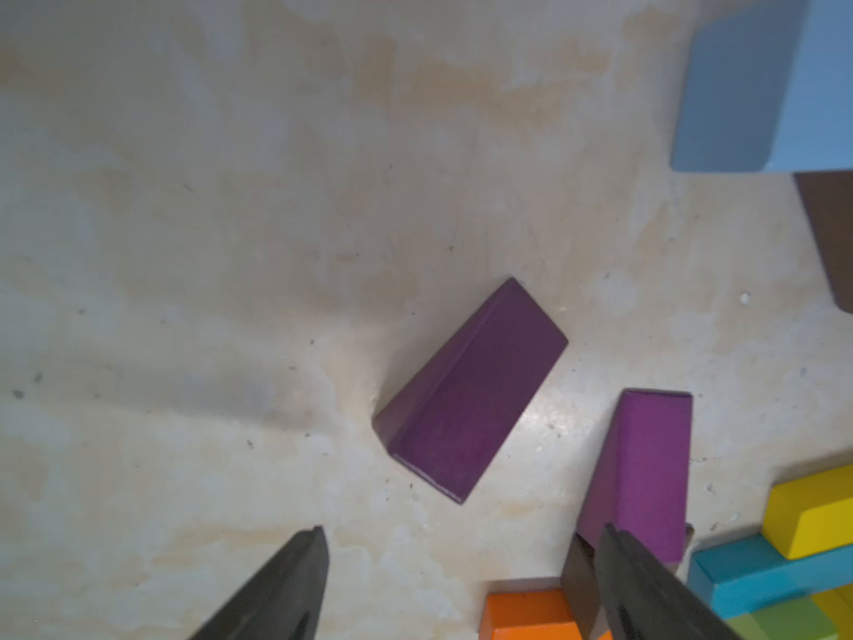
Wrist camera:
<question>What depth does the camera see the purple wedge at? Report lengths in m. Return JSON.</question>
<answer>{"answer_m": 0.101}</answer>
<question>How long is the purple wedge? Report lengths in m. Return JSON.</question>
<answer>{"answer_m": 0.057}</answer>
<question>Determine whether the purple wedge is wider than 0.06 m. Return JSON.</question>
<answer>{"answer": false}</answer>
